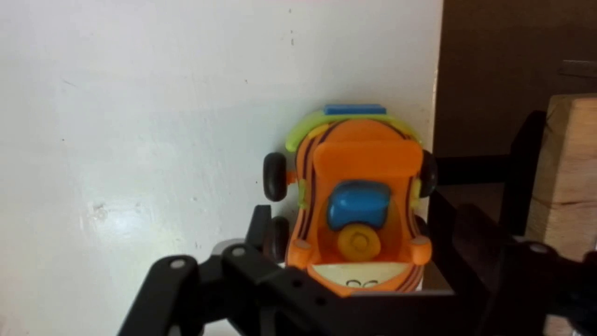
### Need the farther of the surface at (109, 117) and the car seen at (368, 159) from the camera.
The surface at (109, 117).

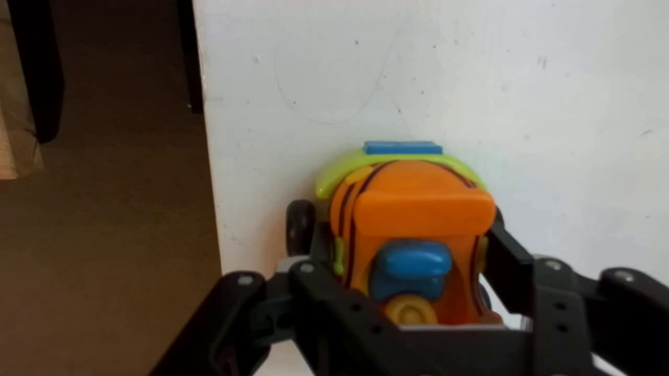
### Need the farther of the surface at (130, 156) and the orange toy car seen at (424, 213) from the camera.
The surface at (130, 156).

